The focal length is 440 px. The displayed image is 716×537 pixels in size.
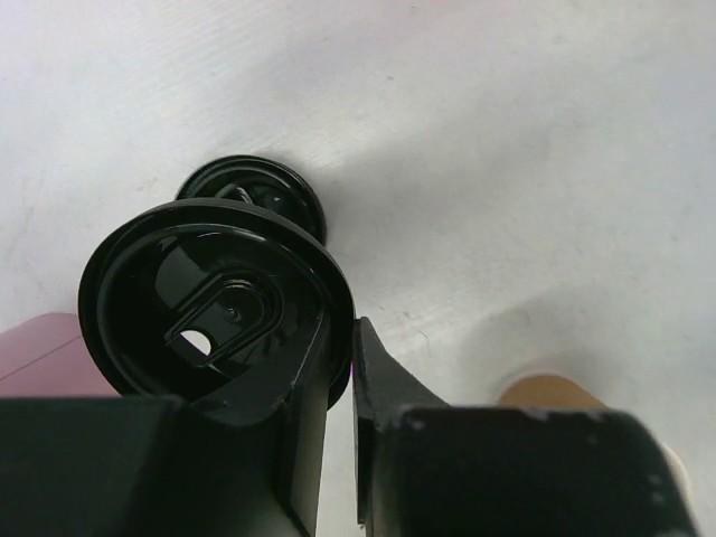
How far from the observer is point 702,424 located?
300 millimetres

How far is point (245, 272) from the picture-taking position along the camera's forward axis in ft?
0.517

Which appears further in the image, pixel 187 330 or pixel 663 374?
pixel 663 374

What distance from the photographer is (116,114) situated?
0.272m

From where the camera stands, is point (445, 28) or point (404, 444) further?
point (445, 28)

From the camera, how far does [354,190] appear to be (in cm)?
27.7

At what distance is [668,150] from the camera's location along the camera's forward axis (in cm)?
26.2

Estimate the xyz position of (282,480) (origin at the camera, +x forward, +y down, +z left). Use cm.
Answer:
(6.5, 3.1, 1.1)

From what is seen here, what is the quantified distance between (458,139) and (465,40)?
0.182ft

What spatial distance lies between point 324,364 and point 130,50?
0.243 metres

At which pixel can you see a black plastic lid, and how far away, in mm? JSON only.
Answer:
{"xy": [213, 313], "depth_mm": 162}

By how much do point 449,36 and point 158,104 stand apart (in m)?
0.181

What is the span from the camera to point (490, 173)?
27.0 cm

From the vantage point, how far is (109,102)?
0.888 ft

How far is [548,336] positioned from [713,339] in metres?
0.107

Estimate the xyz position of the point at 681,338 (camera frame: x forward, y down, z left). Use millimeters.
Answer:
(287, 43, -215)

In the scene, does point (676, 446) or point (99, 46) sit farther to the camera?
point (676, 446)

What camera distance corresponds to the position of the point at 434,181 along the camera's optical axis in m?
0.273
